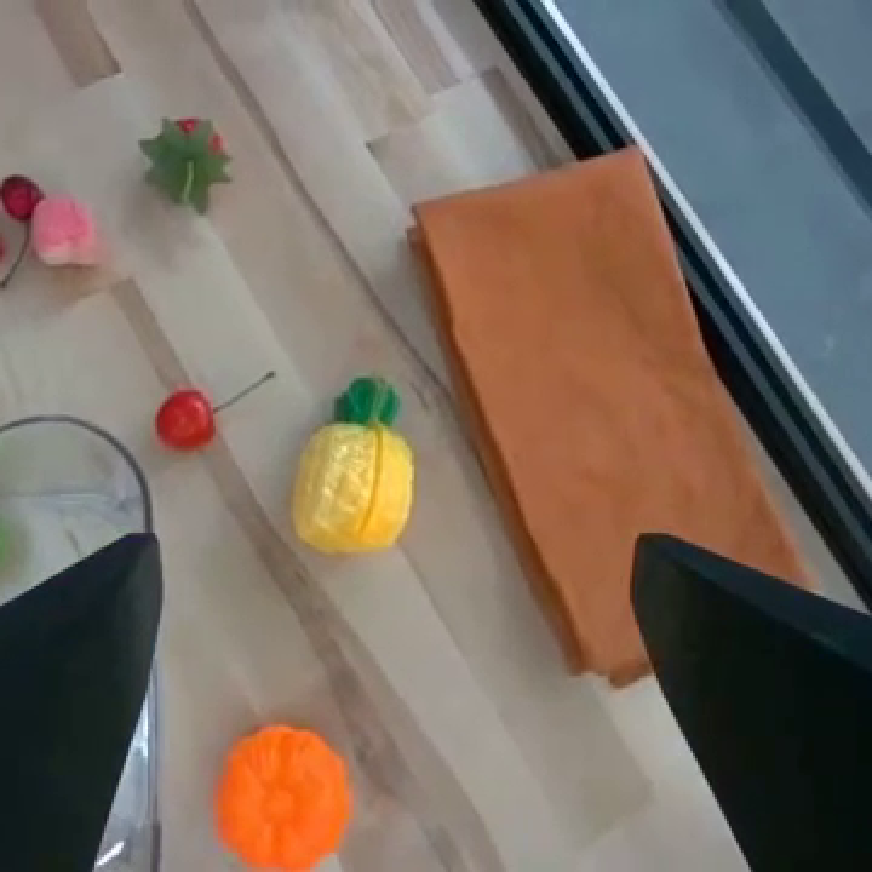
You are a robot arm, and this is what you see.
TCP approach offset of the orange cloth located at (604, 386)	26.0 cm
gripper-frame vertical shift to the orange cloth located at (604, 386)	5.3 cm down
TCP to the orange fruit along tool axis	13.0 cm
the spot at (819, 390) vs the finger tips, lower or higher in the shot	higher
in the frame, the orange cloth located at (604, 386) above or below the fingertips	above
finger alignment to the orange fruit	3.5 cm left; 17.1 cm down
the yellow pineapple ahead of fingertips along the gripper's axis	18.8 cm
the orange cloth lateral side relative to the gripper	right
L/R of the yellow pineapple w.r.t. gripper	left
